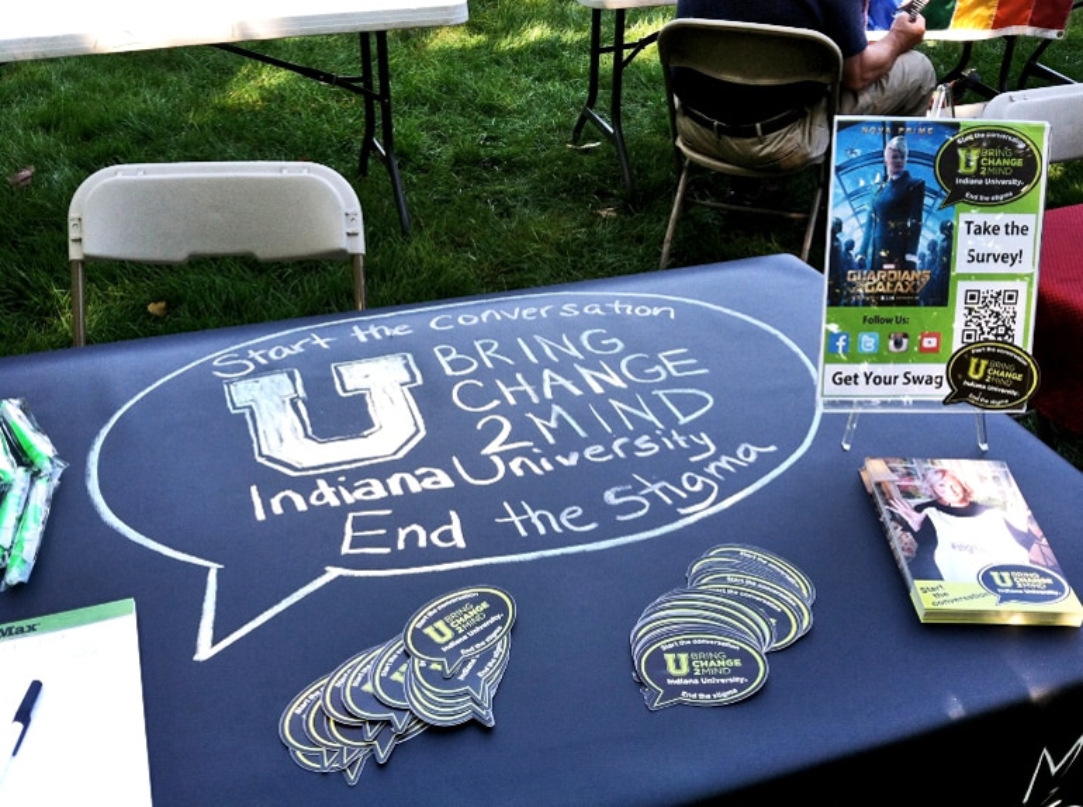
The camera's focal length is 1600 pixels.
The actual distance between the white plastic chair at x=214, y=218 and the easel at x=857, y=415 is close to 1.0 meters.
When the easel at x=857, y=415 and the white plastic chair at x=214, y=218 are compared by camera distance, the farther is the white plastic chair.
The surface at x=840, y=283 is at a depth of 1.6 meters.
Of the brochure at x=933, y=265 and the stack of flyers at x=405, y=685, the camera is closer to the stack of flyers.
The camera is separated from the surface at x=772, y=582 by 1.5 meters.
